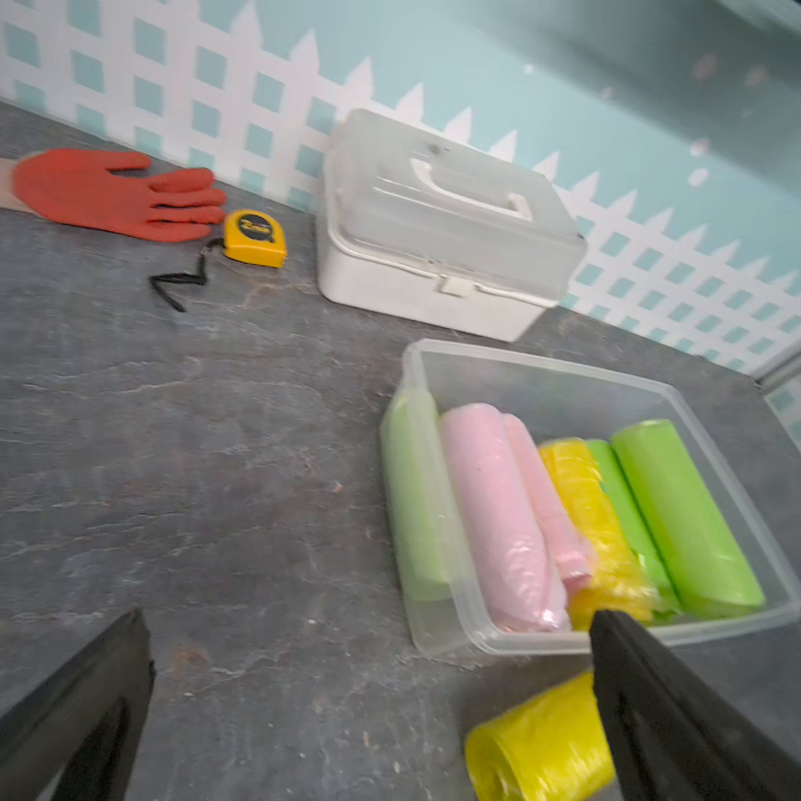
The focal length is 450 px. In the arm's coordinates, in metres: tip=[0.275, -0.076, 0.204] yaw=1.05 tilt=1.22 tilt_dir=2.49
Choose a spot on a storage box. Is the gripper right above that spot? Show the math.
Storage box: at (566, 398)
Going straight down, the gripper lands at: (236, 744)
Gap right in the picture ~ 0.248 m
Gap up in the picture ~ 0.244 m
Picture right, in the arm's axes = (cos(yaw), sin(yaw)) = (cos(1.05), sin(1.05)) = (0.498, 0.867)
Picture up, in the arm's axes = (-sin(yaw), cos(yaw)) = (-0.867, 0.498)
Move = gap right * picture right + gap up * picture up = 0.248 * (0.498, 0.867) + 0.244 * (-0.867, 0.498) = (-0.088, 0.337) m
Target = tip + move = (0.275, -0.076) + (-0.088, 0.337) = (0.187, 0.261) m
Length of the move = sqrt((-0.088)**2 + 0.337**2) = 0.348 m
Lined up (within 0.02 m)? 0.348 >= 0.02, so no
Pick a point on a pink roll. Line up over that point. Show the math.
Pink roll: at (526, 596)
Going straight down, the gripper lands at: (236, 744)
Gap right in the picture ~ 0.133 m
Gap up in the picture ~ 0.057 m
Picture right, in the arm's axes = (cos(yaw), sin(yaw)) = (cos(1.05), sin(1.05)) = (0.498, 0.867)
Picture up, in the arm's axes = (-sin(yaw), cos(yaw)) = (-0.867, 0.498)
Move = gap right * picture right + gap up * picture up = 0.133 * (0.498, 0.867) + 0.057 * (-0.867, 0.498) = (0.017, 0.144) m
Target = tip + move = (0.275, -0.076) + (0.017, 0.144) = (0.292, 0.068) m
Length of the move = sqrt(0.017**2 + 0.144**2) = 0.145 m
Lined up before moving (within 0.02 m)? 0.145 >= 0.02, so no
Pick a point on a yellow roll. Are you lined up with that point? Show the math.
Yellow roll: at (539, 755)
Going straight down, the gripper lands at: (236, 744)
Gap right in the picture ~ 0.157 m
Gap up in the picture ~ -0.004 m
Picture right, in the arm's axes = (cos(yaw), sin(yaw)) = (cos(1.05), sin(1.05)) = (0.498, 0.867)
Picture up, in the arm's axes = (-sin(yaw), cos(yaw)) = (-0.867, 0.498)
Move = gap right * picture right + gap up * picture up = 0.157 * (0.498, 0.867) + (-0.004) * (-0.867, 0.498) = (0.082, 0.134) m
Target = tip + move = (0.275, -0.076) + (0.082, 0.134) = (0.357, 0.058) m
Length of the move = sqrt(0.082**2 + 0.134**2) = 0.157 m
Lined up (within 0.02 m)? 0.157 >= 0.02, so no
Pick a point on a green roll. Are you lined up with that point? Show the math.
Green roll: at (713, 577)
Going straight down, the gripper lands at: (236, 744)
Gap right in the picture ~ 0.314 m
Gap up in the picture ~ 0.094 m
Picture right, in the arm's axes = (cos(yaw), sin(yaw)) = (cos(1.05), sin(1.05)) = (0.498, 0.867)
Picture up, in the arm's axes = (-sin(yaw), cos(yaw)) = (-0.867, 0.498)
Move = gap right * picture right + gap up * picture up = 0.314 * (0.498, 0.867) + 0.094 * (-0.867, 0.498) = (0.075, 0.319) m
Target = tip + move = (0.275, -0.076) + (0.075, 0.319) = (0.350, 0.243) m
Length of the move = sqrt(0.075**2 + 0.319**2) = 0.328 m
Lined up (within 0.02 m)? 0.328 >= 0.02, so no
